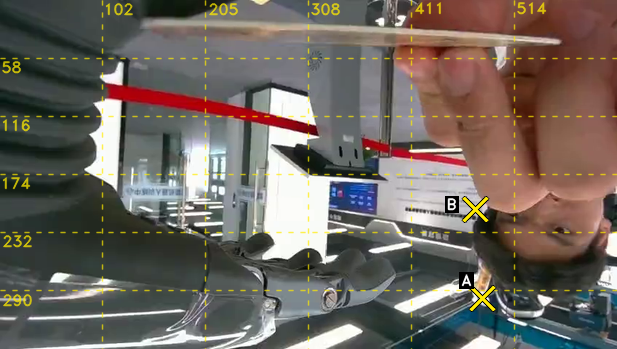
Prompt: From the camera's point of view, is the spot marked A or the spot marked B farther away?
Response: The spot marked B.

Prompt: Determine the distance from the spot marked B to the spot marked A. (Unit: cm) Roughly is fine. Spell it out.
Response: Six hundred sixteen centimetres.

